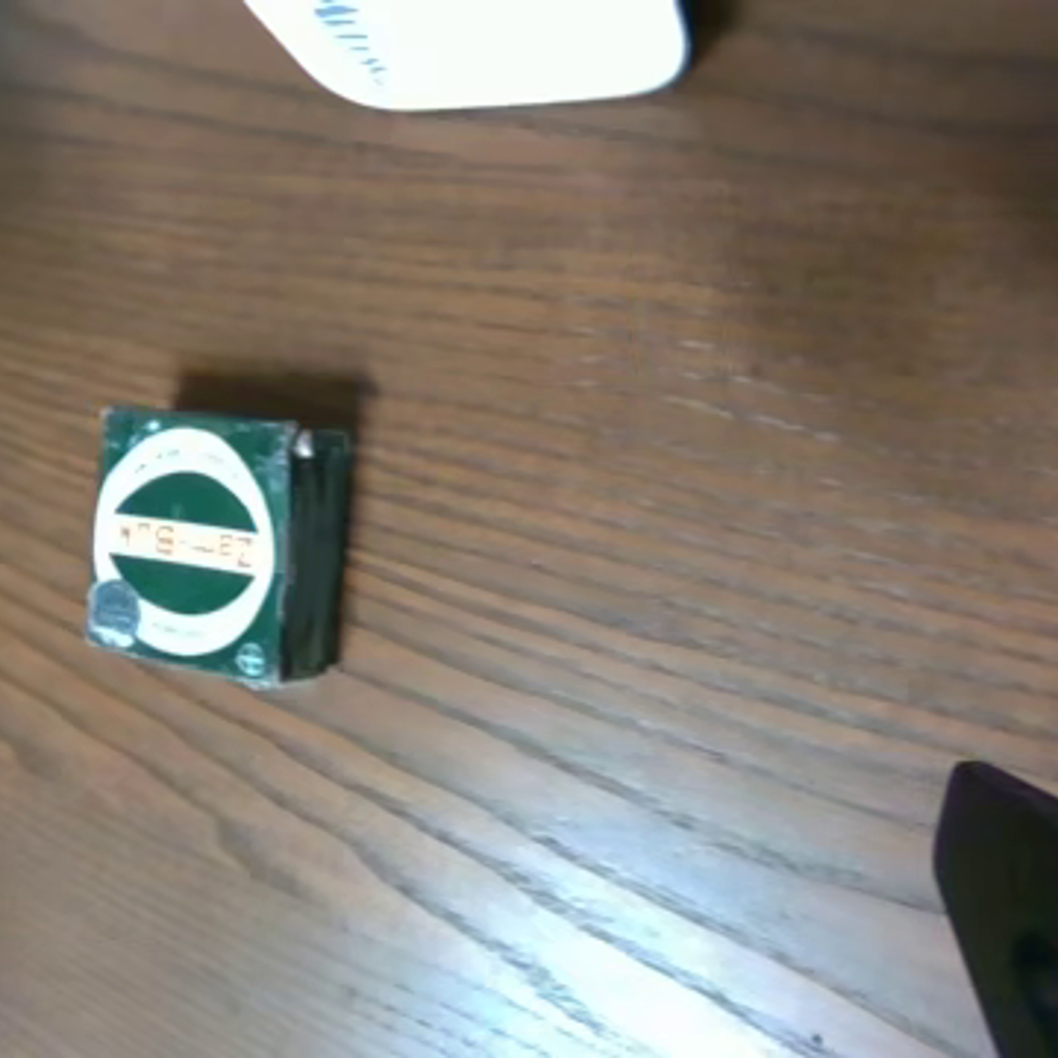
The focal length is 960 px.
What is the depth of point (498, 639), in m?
0.22
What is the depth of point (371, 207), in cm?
23.6
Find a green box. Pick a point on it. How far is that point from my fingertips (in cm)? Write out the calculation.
Where the fingertips would meet: at (427, 875), depth ≈ 9.5 cm
Green box: at (218, 518), depth ≈ 22.6 cm
Ahead = object depth − fingertip depth = 22.6 − 9.5 = 13.1 cm
Right of the fingertips ≈ -5.0 cm
Down from the fingertips ≈ -3.6 cm
Straight-line distance = √(ahead² + right² + down²) = √(13.1² + (-5.0)² + (-3.6)²) = 14.5 cm
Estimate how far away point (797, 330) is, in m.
0.19
